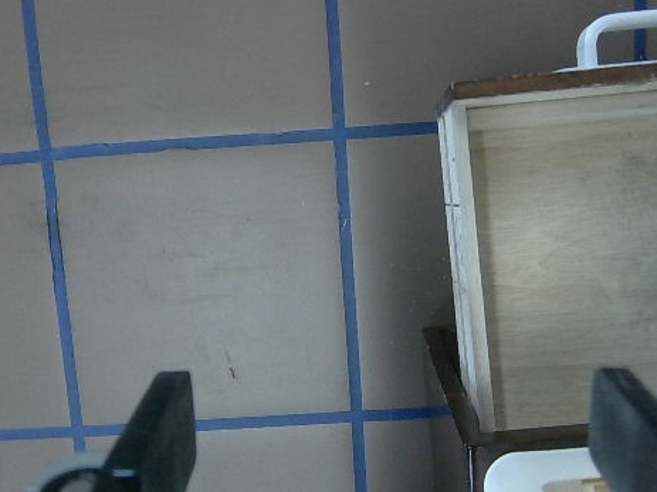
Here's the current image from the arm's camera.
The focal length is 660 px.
What's the extra depth of the surface at (345, 243) beyond the surface at (559, 435)? In metres, please. No need to be exact.
Answer:
roughly 0.20 meters
Depth estimate for the surface at (13, 119), please. In metres, please. No need to be exact.
Answer:
roughly 0.54 meters
How far off is the surface at (33, 124) from whoever took this picture? In metres, please. No need to be exact.
Answer:
roughly 0.54 meters
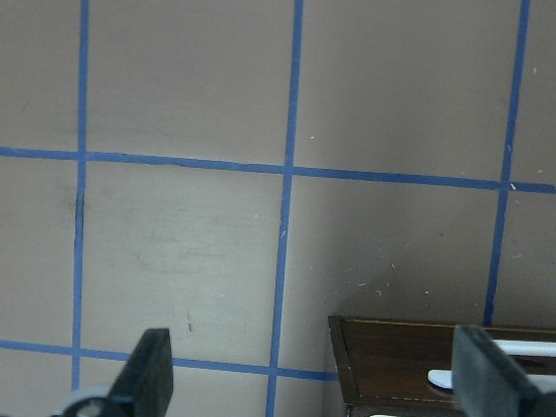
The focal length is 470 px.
What's the extra depth of the surface at (214, 156) beyond the surface at (536, 389)? In metres, please. No need to be exact.
Answer:
roughly 0.43 meters
Depth estimate for the surface at (417, 217), please. In metres, please. No need to be exact.
Answer:
roughly 0.53 meters
How far off is the surface at (95, 398) from whoever took this picture? In metres, please. No need to be exact.
Answer:
roughly 0.10 meters
